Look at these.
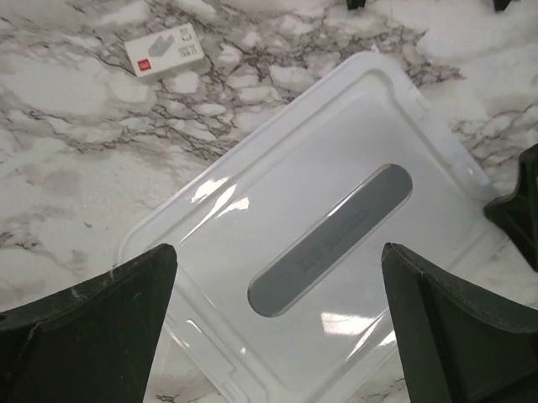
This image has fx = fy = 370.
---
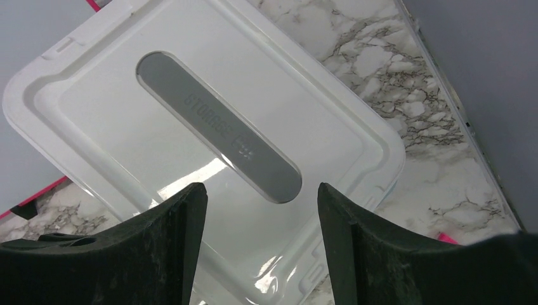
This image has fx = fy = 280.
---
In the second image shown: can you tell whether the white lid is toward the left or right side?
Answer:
Left.
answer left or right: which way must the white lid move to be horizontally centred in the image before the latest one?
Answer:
Left.
